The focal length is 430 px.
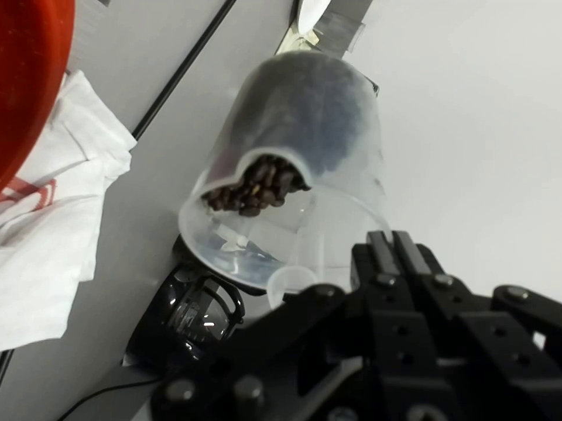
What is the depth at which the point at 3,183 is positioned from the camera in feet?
0.854

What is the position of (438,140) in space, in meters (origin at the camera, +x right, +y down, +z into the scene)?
(0.419, -0.187, 1.121)

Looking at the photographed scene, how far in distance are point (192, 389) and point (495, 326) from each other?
68mm

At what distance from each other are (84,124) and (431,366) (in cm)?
36.9

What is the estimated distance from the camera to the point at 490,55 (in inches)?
41.51

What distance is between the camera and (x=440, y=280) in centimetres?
12.5

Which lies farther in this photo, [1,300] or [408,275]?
[1,300]

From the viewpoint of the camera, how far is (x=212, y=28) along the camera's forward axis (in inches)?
21.90

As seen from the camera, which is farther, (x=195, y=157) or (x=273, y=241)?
(x=195, y=157)

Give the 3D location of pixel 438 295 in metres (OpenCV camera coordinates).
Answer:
(0.044, 0.024, 0.118)

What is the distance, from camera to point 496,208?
1103 mm

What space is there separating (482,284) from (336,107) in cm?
113.0

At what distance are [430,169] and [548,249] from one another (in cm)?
36.8

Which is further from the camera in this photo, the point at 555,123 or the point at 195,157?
the point at 555,123

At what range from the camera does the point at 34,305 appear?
15.53 inches

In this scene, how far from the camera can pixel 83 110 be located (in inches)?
14.49

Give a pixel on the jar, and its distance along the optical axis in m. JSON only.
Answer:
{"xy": [301, 116], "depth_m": 0.168}

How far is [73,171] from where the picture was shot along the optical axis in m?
0.391
